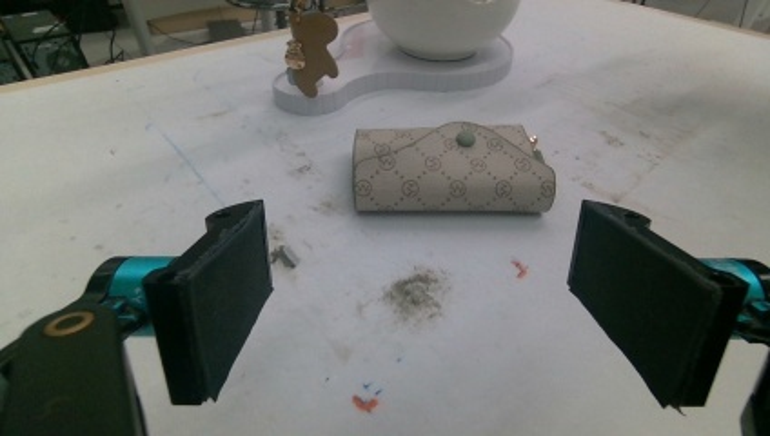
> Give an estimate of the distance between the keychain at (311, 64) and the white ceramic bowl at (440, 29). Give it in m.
0.114 m
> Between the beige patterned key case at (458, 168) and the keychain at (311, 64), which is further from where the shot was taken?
The keychain
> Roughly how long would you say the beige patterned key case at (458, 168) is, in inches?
4.0 in
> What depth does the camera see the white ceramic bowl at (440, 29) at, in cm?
31.5 cm
